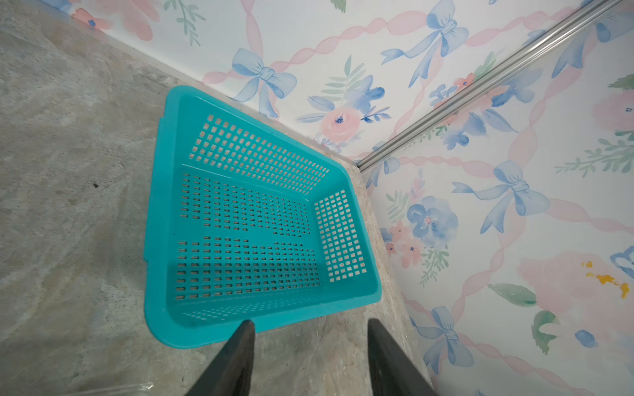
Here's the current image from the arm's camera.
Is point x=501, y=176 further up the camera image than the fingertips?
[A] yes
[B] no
A
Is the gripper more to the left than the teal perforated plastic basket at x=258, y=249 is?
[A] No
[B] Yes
A
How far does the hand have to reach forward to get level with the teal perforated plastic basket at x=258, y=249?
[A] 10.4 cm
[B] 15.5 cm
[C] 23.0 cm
C
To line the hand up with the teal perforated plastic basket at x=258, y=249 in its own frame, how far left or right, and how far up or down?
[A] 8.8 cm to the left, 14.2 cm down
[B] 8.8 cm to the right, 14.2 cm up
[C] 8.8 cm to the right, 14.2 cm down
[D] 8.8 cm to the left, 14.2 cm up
A
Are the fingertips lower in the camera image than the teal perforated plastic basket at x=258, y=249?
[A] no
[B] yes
B
